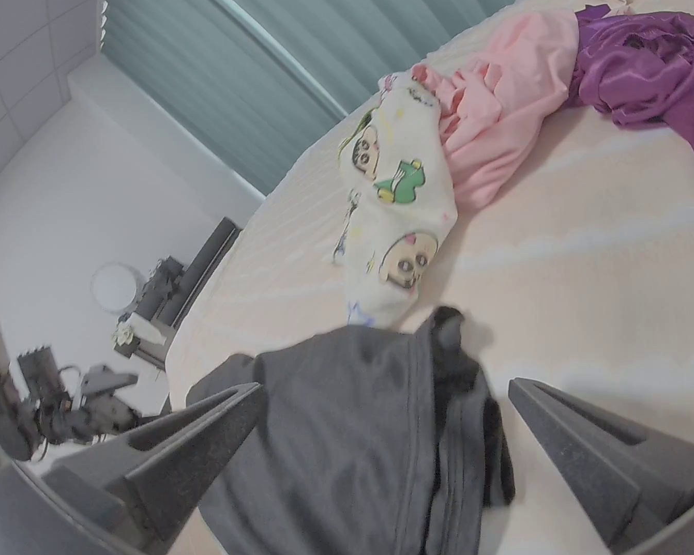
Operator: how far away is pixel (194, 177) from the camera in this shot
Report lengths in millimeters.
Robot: The depth is 2454 millimeters.
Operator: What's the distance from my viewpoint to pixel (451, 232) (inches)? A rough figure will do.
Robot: That's 8 inches.
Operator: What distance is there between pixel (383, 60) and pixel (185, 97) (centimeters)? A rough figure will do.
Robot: Estimated: 189 centimeters.
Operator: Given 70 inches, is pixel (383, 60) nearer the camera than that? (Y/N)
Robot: Y.
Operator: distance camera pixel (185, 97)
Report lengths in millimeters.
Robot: Approximately 1935 millimeters.
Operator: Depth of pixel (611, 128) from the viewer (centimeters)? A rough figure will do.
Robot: About 12 centimeters.
